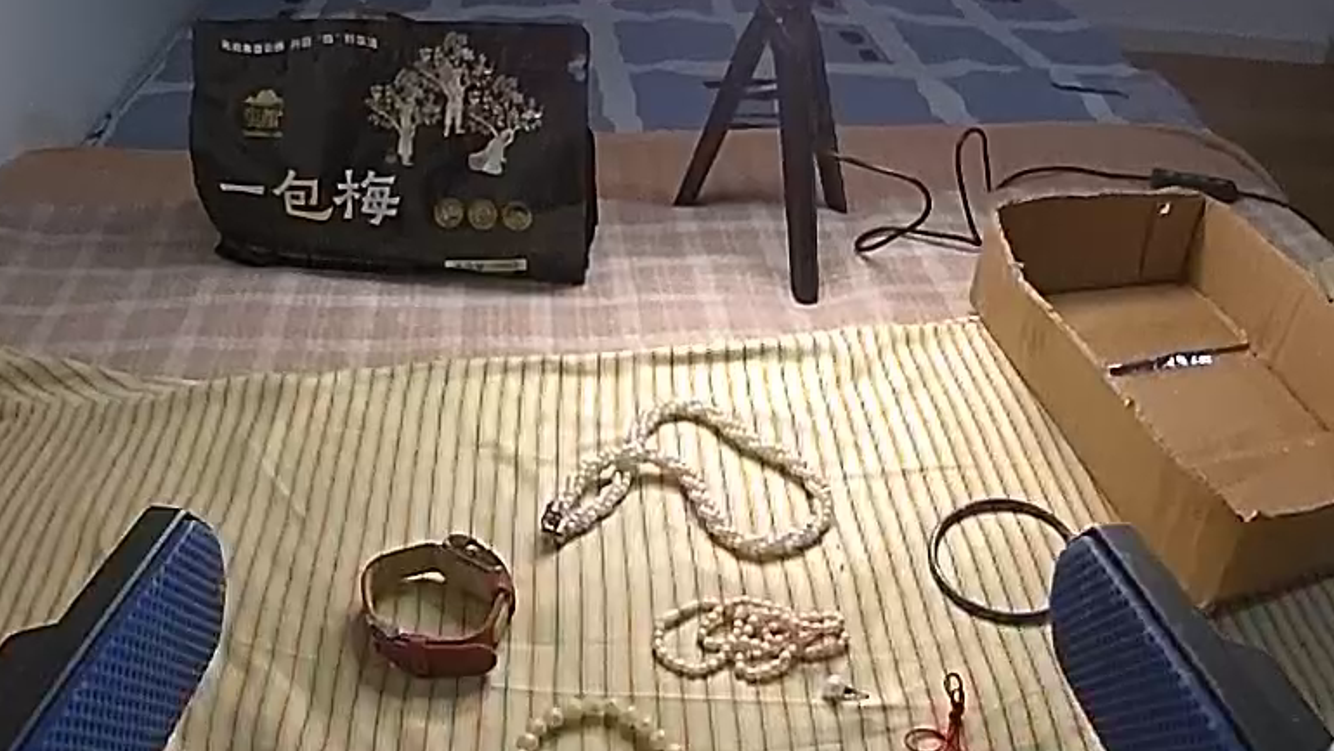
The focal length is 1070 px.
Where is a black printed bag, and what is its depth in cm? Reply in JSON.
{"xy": [366, 141], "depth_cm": 58.6}
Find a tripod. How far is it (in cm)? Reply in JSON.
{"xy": [781, 30], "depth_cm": 59.0}
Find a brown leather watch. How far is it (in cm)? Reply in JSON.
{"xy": [464, 562], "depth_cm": 40.3}
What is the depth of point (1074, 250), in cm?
58.6
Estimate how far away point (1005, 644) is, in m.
0.383
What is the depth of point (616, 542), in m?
0.437
